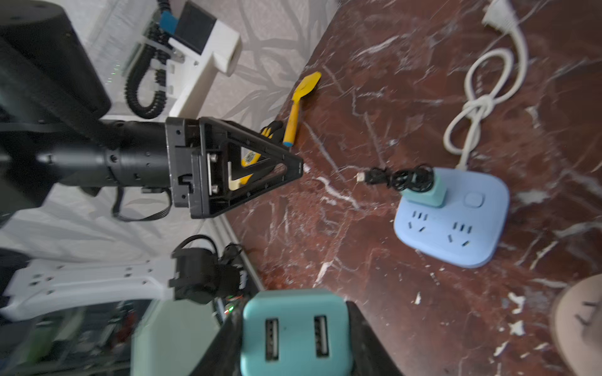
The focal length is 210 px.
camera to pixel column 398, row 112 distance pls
About 359 mm.
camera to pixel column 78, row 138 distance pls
About 170 mm.
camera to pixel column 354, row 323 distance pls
About 77 mm.
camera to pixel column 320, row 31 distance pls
About 677 mm.
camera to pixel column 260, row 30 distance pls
About 591 mm.
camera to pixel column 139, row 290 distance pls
About 340 mm.
